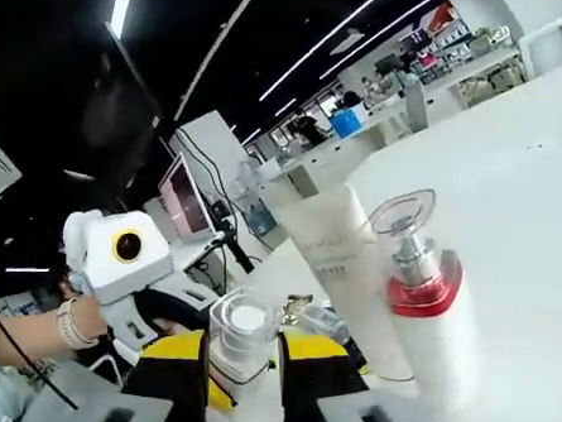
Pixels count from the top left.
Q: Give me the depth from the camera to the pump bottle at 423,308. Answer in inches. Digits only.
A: 4.1
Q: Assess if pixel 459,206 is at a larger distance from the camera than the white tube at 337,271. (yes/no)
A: Yes
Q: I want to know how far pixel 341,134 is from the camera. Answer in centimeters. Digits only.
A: 286.6
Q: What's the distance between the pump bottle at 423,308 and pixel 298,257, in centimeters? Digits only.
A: 51.3
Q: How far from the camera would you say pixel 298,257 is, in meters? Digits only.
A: 0.613
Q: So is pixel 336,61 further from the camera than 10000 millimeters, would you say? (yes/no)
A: No
